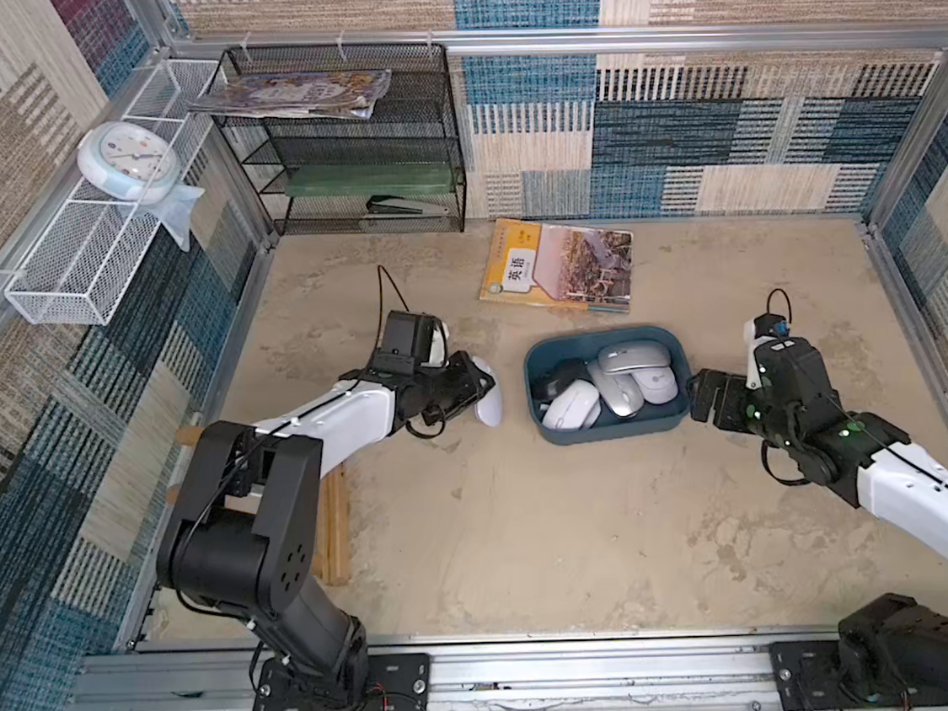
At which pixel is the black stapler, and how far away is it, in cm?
(378, 205), 111.2 cm
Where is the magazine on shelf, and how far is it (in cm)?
(351, 93), 88.7 cm
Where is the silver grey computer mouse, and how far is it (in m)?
(623, 358), 0.992 m
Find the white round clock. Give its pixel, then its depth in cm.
(121, 161), 76.1 cm
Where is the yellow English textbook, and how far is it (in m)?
(575, 267), 1.145 m
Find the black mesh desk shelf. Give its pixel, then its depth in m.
(368, 141), 1.129 m
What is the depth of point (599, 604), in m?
0.81
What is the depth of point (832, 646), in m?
0.77
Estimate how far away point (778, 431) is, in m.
0.69
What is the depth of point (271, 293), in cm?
113.5
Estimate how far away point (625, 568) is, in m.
0.84
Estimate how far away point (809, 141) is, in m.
1.14
